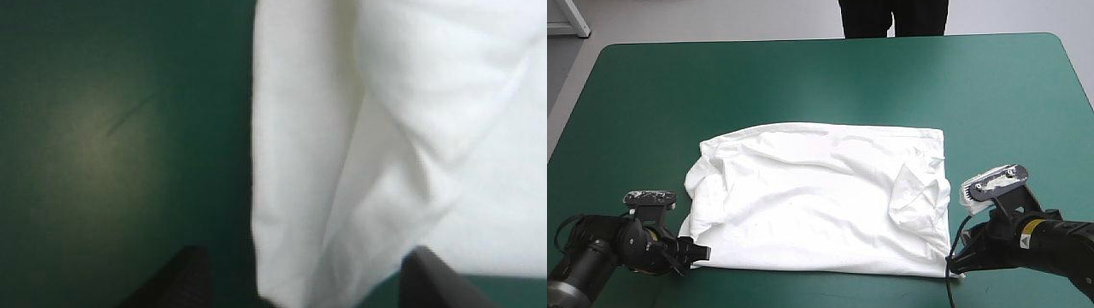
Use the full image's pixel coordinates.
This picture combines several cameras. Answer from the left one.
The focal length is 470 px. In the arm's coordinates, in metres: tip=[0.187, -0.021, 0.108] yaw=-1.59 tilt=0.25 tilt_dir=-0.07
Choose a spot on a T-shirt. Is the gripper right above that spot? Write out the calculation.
T-shirt: at (434, 91)
Going straight down, the gripper lands at: (310, 278)
Error right in the image ≈ 0.025 m
Error up in the image ≈ 0.046 m
Image right, in the arm's axes = (cos(yaw), sin(yaw)) = (cos(-1.59), sin(-1.59)) = (-0.019, -1.000)
Image up, in the arm's axes = (-sin(yaw), cos(yaw)) = (1.000, -0.019)
Move = error right × image right + error up × image up = 0.025 × (-0.019, -1.000) + 0.046 × (1.000, -0.019) = (0.046, -0.026) m
Target = tip + move = (0.187, -0.021) + (0.046, -0.026) = (0.233, -0.047) m
Length of the move = √(0.046² + (-0.026)²) = 0.053 m
Lined up (within 0.02 m)? 0.053 ≥ 0.02, so no
